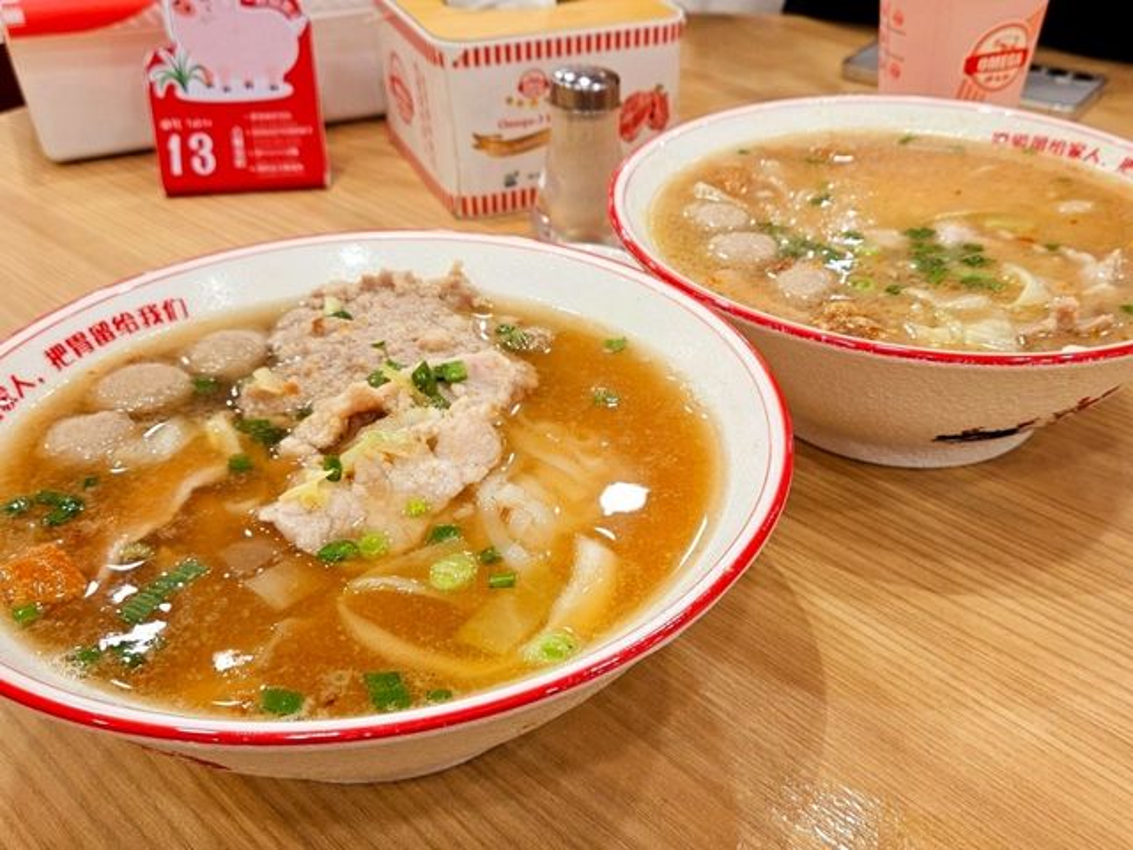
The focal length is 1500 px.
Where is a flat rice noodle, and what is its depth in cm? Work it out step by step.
Position in the image: (415, 652)
Edges: (342, 624), (498, 673)
Span in pixels = sqrt((498 - 342)**2 + (673 - 624)**2) = 164 px
True span ~ 4.4 cm
Distance from the camera = focal length * true span / span in pixels = 1500 * 4.4 / 164 = 40.2 cm
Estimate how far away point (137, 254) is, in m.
0.642
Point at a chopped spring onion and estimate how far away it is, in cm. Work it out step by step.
Position in the image: (160, 590)
Edges: (121, 618), (202, 564)
Span in pixels = sqrt((202 - 121)**2 + (618 - 564)**2) = 97 px
True span ~ 2.7 cm
Distance from the camera = focal length * true span / span in pixels = 1500 * 2.7 / 97 = 41.8 cm
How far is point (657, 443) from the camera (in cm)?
46.2
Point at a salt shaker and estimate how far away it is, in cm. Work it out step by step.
Position in the image: (579, 156)
Edges: (569, 241), (590, 66)
Span in pixels = sqrt((590 - 569)**2 + (241 - 66)**2) = 176 px
True span ~ 7.2 cm
Distance from the camera = focal length * true span / span in pixels = 1500 * 7.2 / 176 = 61.4 cm
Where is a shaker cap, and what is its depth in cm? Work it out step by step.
Position in the image: (585, 89)
Edges: (551, 85), (618, 91)
Span in pixels = sqrt((618 - 551)**2 + (91 - 85)**2) = 67 px
True span ~ 2.7 cm
Distance from the camera = focal length * true span / span in pixels = 1500 * 2.7 / 67 = 60.4 cm
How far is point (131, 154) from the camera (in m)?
0.737
